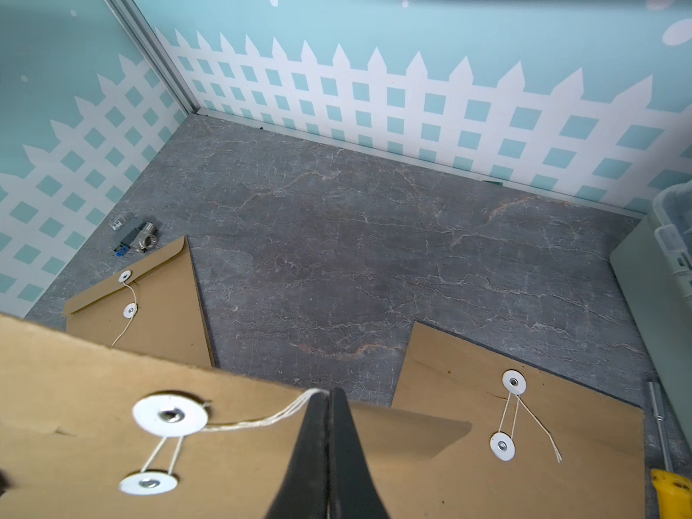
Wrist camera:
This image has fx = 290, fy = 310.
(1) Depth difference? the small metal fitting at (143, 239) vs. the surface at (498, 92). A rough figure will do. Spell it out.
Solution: one hundred sixteen millimetres
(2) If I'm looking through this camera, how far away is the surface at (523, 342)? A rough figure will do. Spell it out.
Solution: three hundred seventy-six millimetres
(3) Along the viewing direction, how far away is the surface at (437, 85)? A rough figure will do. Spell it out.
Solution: four hundred eighteen millimetres
